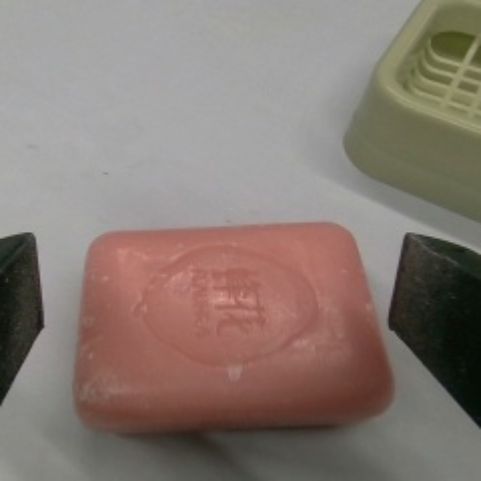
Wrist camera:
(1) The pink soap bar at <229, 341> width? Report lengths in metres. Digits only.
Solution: 0.051
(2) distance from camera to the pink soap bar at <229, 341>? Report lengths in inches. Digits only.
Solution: 4.2
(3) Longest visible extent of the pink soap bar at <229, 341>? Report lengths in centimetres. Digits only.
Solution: 7.5
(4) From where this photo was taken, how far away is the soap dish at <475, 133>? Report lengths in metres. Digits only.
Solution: 0.135
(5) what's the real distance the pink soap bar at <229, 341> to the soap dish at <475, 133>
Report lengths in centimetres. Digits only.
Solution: 10.3
